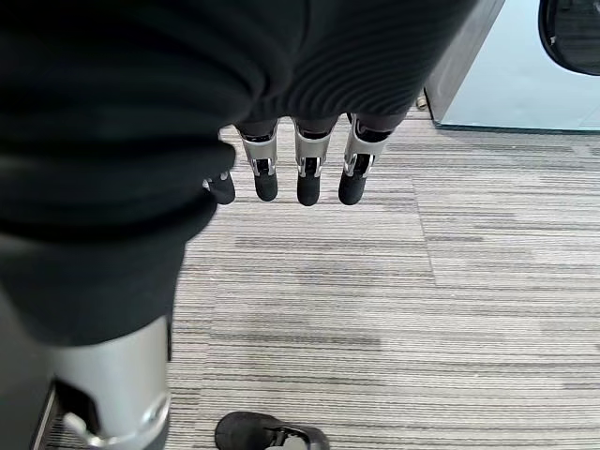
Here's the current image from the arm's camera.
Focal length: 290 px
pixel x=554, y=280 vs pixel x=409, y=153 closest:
pixel x=554, y=280
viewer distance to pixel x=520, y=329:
55 cm
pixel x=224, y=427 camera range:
47 cm
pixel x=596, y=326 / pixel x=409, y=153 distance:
51 cm
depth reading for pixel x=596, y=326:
54 cm
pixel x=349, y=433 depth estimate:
48 cm
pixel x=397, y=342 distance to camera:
54 cm
